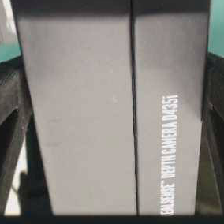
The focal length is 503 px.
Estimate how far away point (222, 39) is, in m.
0.540
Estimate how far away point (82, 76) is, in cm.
14.8
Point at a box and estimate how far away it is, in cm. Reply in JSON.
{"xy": [111, 54], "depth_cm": 14.4}
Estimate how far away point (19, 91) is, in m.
0.156
